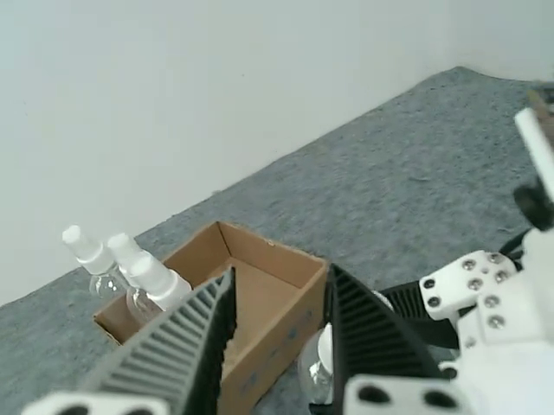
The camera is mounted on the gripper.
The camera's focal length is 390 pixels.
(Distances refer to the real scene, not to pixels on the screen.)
- Judging from the image, how far is the spot at (344,152) from the spot at (292,322)?
- 252 mm
- Say the depth of the spot at (292,322).
- 286 mm
- Guess how far the spot at (420,359) is from the lens.
- 83 mm
- the spot at (14,44) vs the spot at (321,77), which is further away
- the spot at (321,77)
